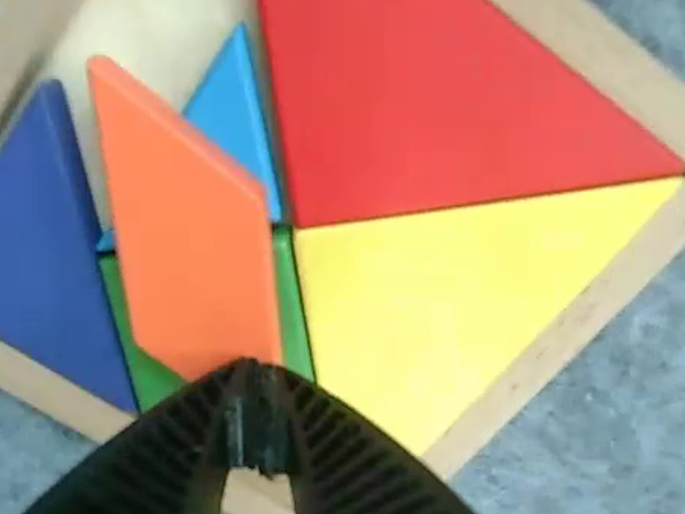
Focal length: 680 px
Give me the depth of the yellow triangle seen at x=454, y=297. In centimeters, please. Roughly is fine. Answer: About 13 centimeters.
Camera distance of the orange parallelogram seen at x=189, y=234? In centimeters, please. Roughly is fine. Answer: About 12 centimeters.
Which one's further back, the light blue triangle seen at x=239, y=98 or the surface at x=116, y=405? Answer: The surface at x=116, y=405.
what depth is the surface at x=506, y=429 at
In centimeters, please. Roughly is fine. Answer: About 15 centimeters.
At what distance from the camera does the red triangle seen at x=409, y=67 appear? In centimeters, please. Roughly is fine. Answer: About 11 centimeters.
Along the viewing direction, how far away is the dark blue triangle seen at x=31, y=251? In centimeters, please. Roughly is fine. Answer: About 12 centimeters.
